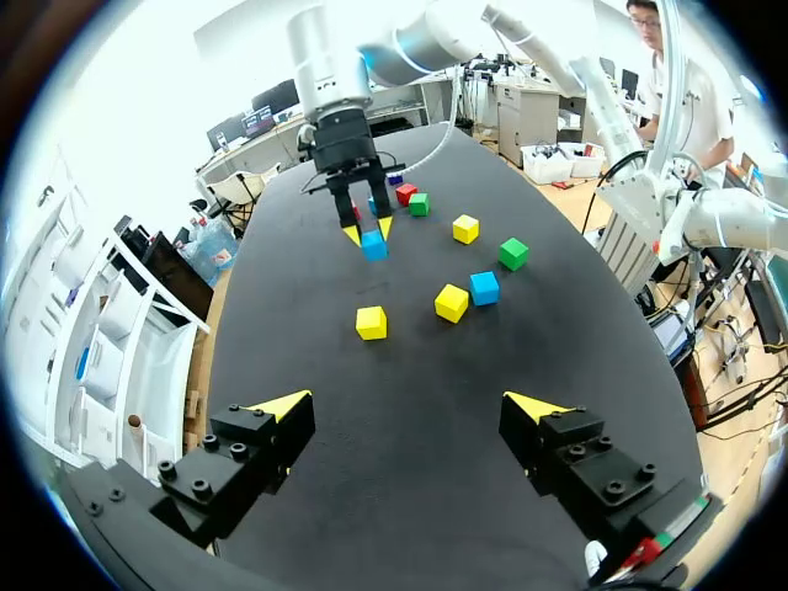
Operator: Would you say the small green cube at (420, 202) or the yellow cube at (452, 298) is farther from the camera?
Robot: The small green cube.
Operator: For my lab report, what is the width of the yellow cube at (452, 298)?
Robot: 35 mm.
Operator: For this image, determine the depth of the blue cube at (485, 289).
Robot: 305 mm.
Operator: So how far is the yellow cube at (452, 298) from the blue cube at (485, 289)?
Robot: 43 mm.
